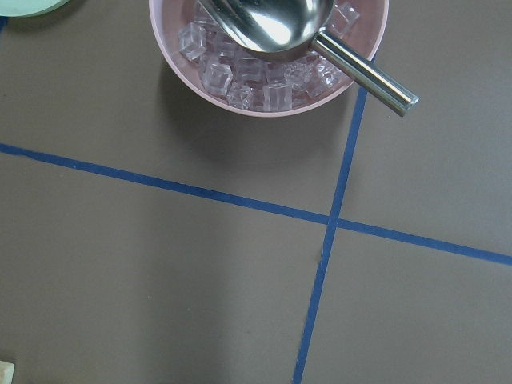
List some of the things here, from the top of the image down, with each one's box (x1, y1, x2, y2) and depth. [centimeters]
- pink bowl: [149, 0, 389, 117], 33.4 cm
- metal scoop: [199, 0, 419, 116], 29.7 cm
- clear ice cube: [329, 1, 360, 37], 35.9 cm
- clear ice cube: [194, 1, 218, 26], 35.2 cm
- clear ice cube: [178, 22, 206, 61], 34.3 cm
- clear ice cube: [214, 31, 239, 58], 35.1 cm
- clear ice cube: [234, 50, 265, 82], 35.4 cm
- clear ice cube: [284, 58, 310, 91], 34.6 cm
- clear ice cube: [316, 58, 347, 88], 33.9 cm
- clear ice cube: [202, 60, 233, 97], 34.7 cm
- clear ice cube: [265, 62, 286, 84], 35.0 cm
- clear ice cube: [226, 82, 252, 110], 34.7 cm
- clear ice cube: [263, 84, 292, 112], 34.2 cm

